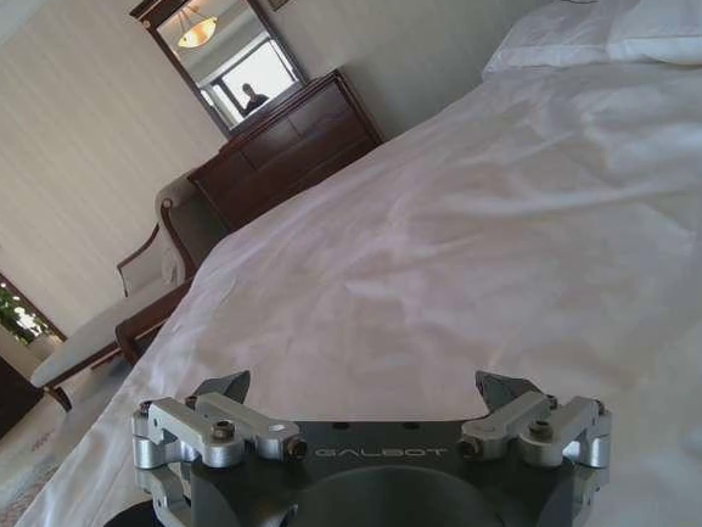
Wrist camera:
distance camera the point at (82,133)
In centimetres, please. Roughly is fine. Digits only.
345
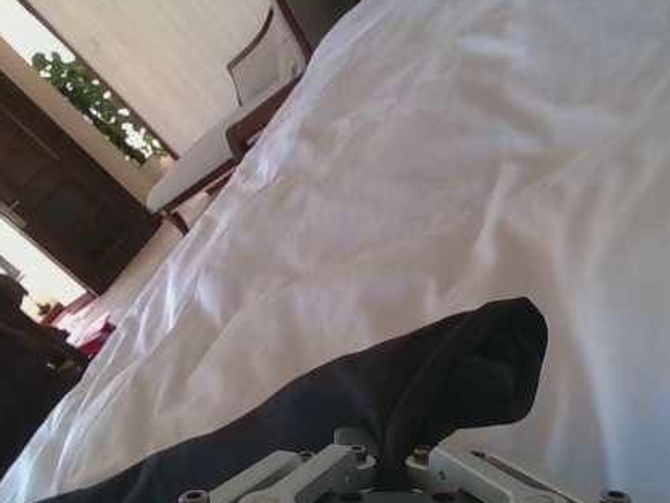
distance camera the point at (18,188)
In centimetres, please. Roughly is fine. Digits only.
488
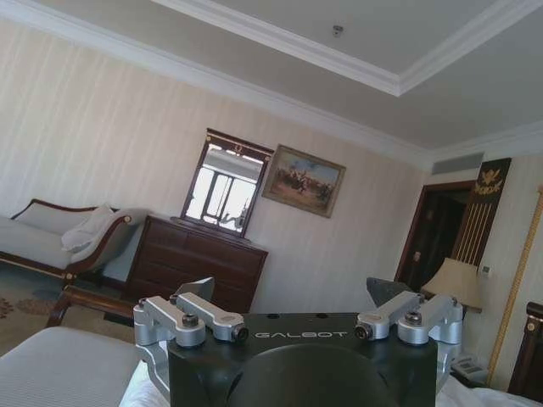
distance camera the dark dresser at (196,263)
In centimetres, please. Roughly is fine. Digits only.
310
